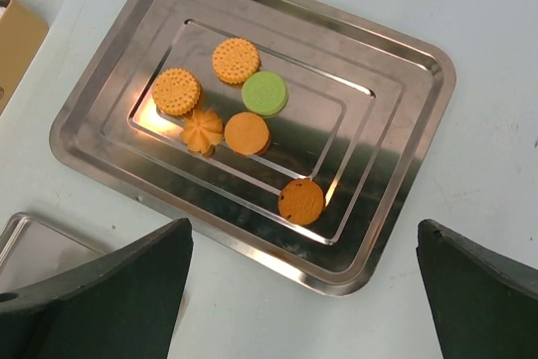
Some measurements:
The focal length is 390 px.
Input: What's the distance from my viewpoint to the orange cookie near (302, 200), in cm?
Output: 35.8 centimetres
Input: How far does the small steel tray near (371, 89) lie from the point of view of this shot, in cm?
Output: 38.3 centimetres
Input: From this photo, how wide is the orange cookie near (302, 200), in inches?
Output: 1.6 inches
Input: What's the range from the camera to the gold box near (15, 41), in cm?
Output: 39.4 centimetres
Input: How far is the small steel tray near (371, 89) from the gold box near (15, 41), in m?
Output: 0.367 metres
